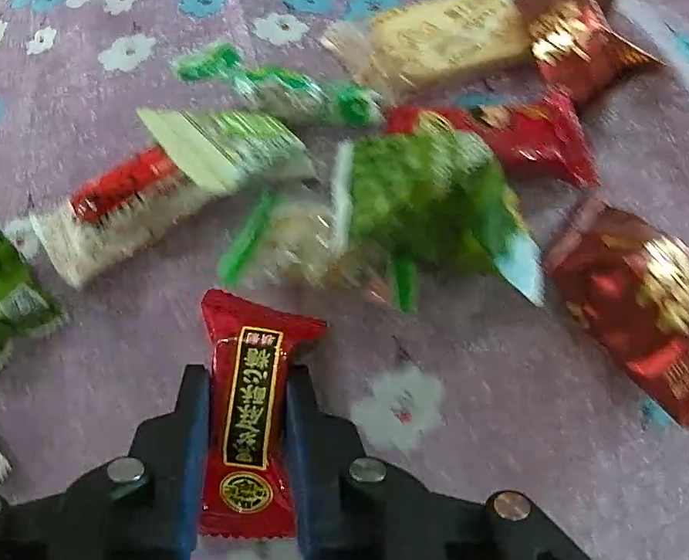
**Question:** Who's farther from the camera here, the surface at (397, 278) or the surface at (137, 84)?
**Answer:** surface at (137, 84)

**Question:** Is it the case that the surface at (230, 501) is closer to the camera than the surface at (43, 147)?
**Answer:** yes

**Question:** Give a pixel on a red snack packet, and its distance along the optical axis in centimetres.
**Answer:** (252, 414), 10.9 cm

